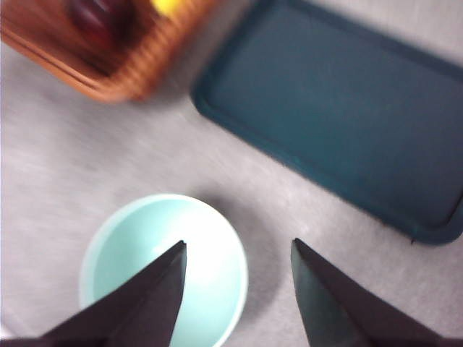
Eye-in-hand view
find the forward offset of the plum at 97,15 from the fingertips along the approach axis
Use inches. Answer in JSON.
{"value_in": 9.6}
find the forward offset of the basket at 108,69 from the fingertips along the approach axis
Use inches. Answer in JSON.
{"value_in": 10.2}
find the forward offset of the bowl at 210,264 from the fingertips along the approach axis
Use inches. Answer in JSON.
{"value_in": 5.1}
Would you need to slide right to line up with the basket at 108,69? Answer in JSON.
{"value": false}
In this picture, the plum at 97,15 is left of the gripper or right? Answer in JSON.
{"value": "left"}
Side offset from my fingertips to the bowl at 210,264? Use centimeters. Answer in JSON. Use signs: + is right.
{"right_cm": -2.4}
